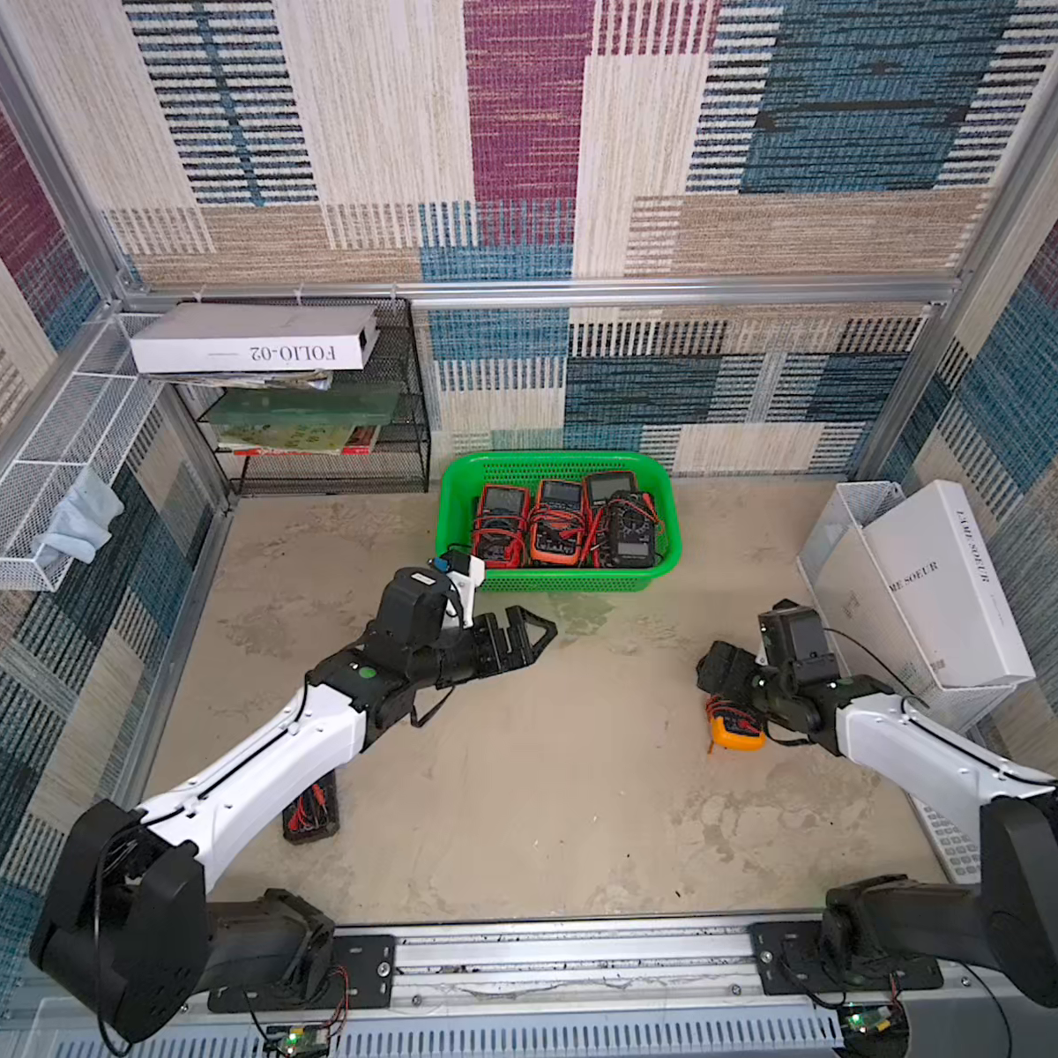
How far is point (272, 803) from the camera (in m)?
0.499
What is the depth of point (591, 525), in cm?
105.8
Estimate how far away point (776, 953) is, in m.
0.753
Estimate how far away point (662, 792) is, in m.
0.879
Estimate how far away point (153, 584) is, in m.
1.049
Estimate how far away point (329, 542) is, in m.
1.159
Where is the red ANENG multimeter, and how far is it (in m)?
(604, 487), 1.085 m
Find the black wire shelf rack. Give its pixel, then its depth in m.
(406, 453), 1.034 m
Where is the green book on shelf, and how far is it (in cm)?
(271, 418), 95.5 cm
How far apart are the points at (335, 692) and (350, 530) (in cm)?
62.8
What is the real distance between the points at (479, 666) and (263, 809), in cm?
28.5
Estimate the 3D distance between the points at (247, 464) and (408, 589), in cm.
66.9
